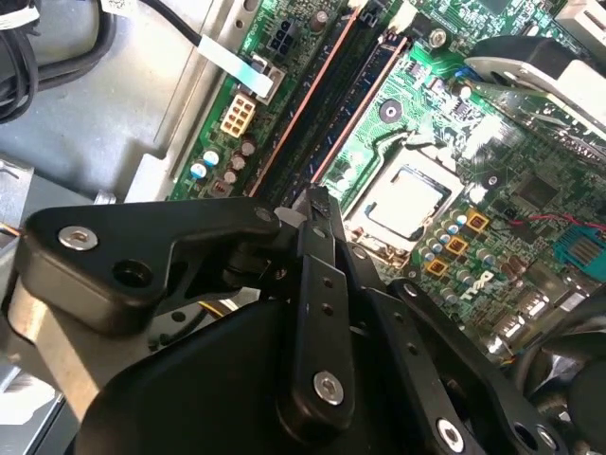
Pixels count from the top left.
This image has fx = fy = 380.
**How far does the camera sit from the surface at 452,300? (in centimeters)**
24.6

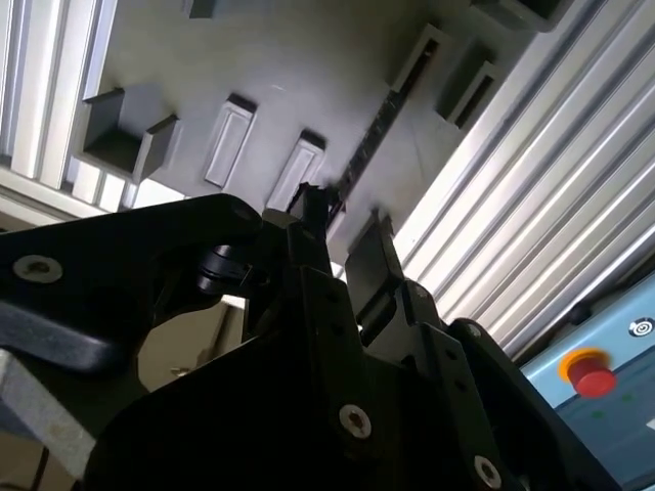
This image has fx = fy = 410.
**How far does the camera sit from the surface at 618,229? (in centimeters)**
28.6

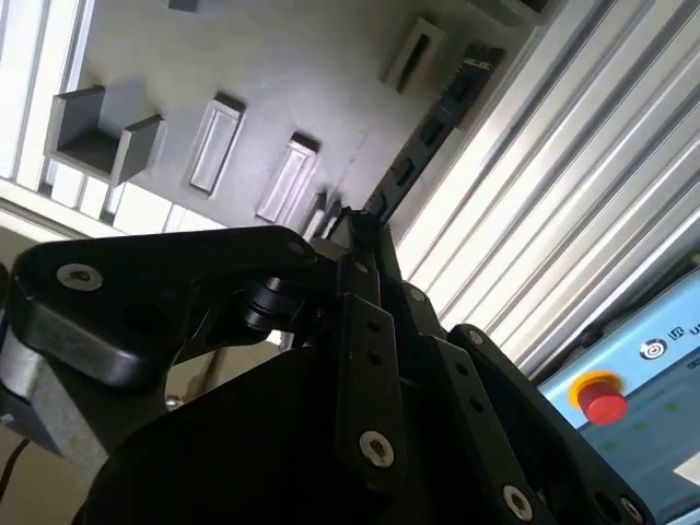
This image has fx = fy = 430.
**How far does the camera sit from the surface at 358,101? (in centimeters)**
24.2

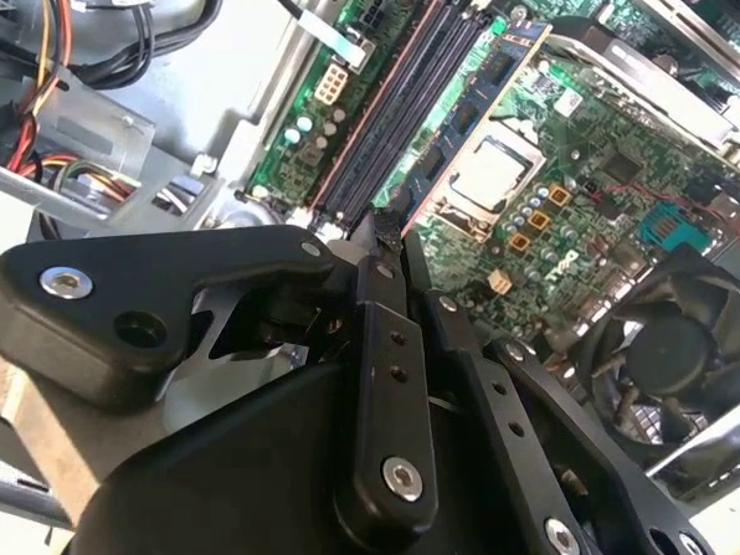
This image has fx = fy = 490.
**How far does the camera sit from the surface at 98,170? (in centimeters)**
25.5

